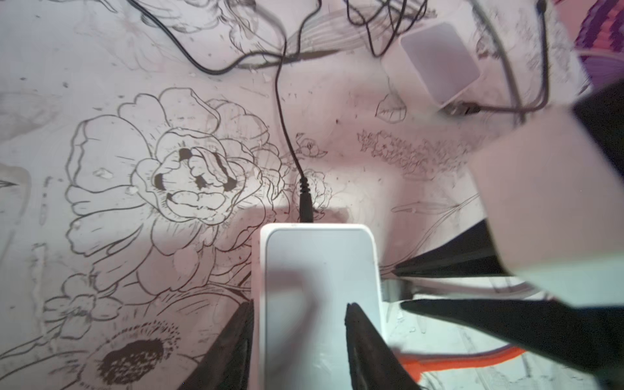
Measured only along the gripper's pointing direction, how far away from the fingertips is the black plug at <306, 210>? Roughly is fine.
5 cm
